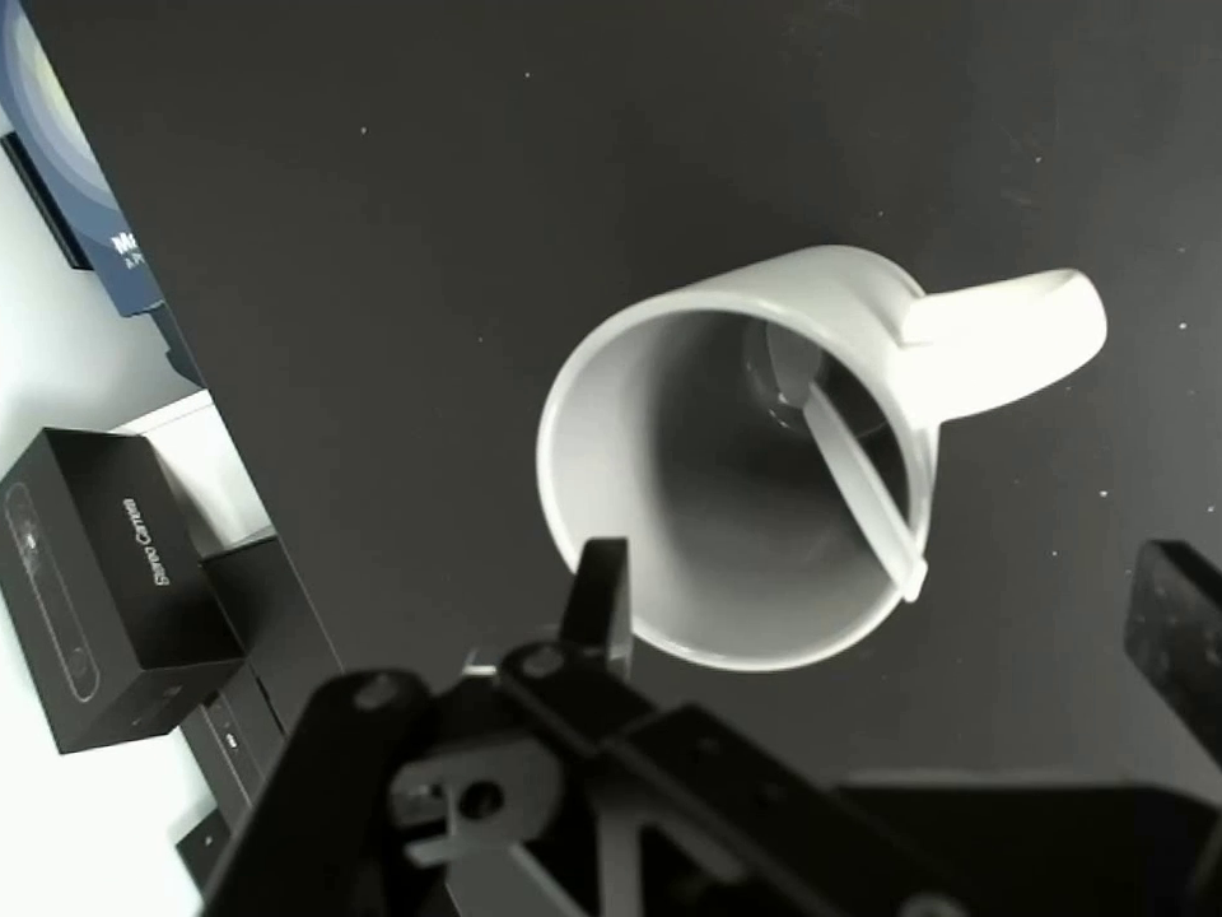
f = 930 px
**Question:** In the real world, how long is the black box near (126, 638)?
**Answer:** 22.7 cm

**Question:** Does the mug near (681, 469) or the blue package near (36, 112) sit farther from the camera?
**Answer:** the blue package

